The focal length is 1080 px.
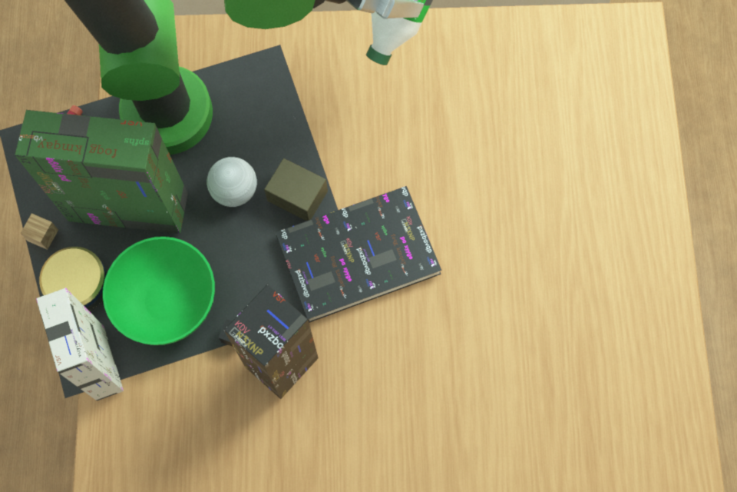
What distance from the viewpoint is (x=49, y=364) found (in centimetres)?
220.6

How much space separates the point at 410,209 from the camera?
4.767ft

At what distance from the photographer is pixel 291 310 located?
122.5 centimetres

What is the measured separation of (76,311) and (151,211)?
0.19m

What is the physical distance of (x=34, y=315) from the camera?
223.9cm

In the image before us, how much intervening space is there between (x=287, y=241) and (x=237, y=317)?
0.783ft

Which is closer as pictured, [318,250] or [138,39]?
[138,39]

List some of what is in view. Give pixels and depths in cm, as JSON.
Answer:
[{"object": "can", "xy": [74, 275], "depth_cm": 141.3}, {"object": "box", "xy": [273, 340], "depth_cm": 121.4}]

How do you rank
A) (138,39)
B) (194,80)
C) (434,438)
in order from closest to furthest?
(138,39) → (434,438) → (194,80)

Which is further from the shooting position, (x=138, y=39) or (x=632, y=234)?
(x=632, y=234)

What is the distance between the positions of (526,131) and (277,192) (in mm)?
360

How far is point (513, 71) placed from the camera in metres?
1.54

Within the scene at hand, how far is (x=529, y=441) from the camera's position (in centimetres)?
136.9

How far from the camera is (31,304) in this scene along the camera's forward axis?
2.25m

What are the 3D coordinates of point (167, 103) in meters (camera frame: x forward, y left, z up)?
(1.421, 0.264, 0.188)

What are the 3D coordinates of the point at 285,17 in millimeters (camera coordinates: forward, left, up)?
(1174, 90, 249)

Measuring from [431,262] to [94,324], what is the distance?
1.448ft

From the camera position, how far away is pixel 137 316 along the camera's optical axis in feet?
4.66
